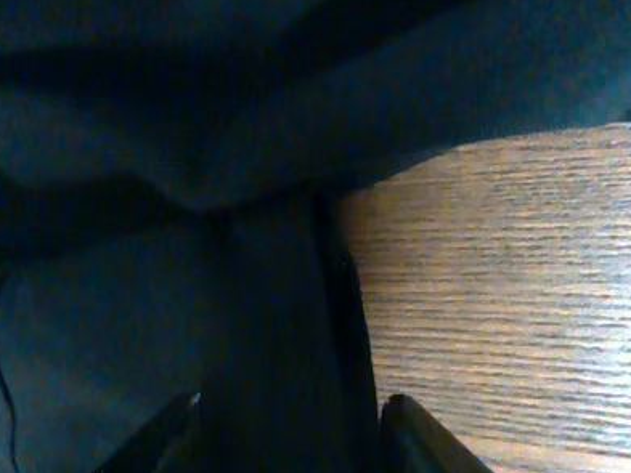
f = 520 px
- How far does the camera sit from pixel (x=137, y=319)?
- Approx. 4.6 inches.
- Pixel (x=427, y=380): more than 9 inches from the lens or not? Yes or no?
- No.
- What's the spatial distance between pixel (x=23, y=161) and pixel (x=427, y=380)?
- Approx. 4.1 inches.
- Could you estimate how far pixel (x=432, y=388) is from the camera?
- Approx. 4.4 inches.
- Let me check the distance from pixel (x=137, y=319) to pixel (x=628, y=202).
- Approx. 4.0 inches.
- What's the depth of pixel (x=500, y=297) in this frame?
- Approx. 4.0 inches.
- How far does pixel (x=23, y=161) lie from the point of view of this shot?
- Approx. 4.6 inches.
- I'd like the distance from the camera to pixel (x=143, y=156).
- Approx. 4.2 inches.
